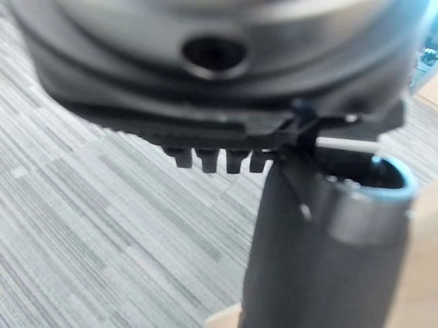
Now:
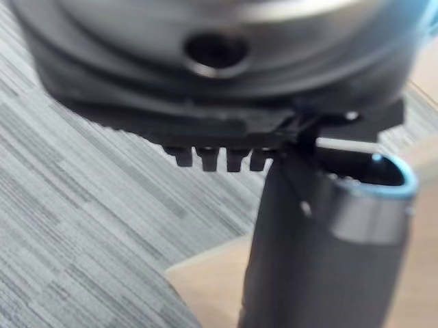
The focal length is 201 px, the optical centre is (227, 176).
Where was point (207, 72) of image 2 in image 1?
moved
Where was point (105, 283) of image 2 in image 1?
out of view
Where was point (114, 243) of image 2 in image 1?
[154, 288]
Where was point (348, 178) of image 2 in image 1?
on the gripper
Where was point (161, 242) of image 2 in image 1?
[198, 287]
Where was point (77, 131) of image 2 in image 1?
[122, 179]
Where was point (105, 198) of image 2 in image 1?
[145, 241]
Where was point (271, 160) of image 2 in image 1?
on the gripper
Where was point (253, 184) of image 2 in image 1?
hidden
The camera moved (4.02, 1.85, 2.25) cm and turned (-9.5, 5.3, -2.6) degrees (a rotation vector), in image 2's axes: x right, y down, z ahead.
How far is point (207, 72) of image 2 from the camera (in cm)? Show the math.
Same point in image 1: it moved, so can't triangulate
Depth ~ 4.6 cm
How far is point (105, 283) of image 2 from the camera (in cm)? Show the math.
Same point in image 1: out of view, so can't triangulate
Depth ~ 47.0 cm
